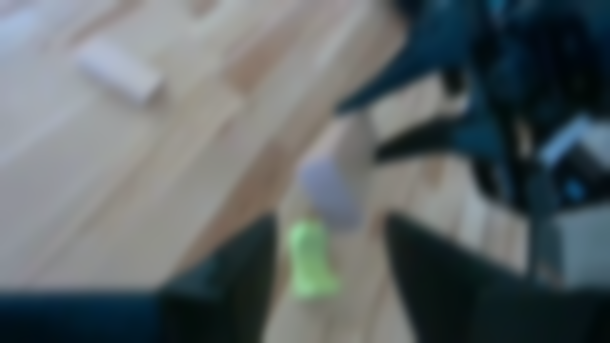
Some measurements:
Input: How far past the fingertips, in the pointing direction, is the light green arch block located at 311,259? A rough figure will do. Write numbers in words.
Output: Fourteen centimetres
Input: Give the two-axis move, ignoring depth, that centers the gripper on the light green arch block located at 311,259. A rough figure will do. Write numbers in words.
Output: Left one centimetre and down eleven centimetres
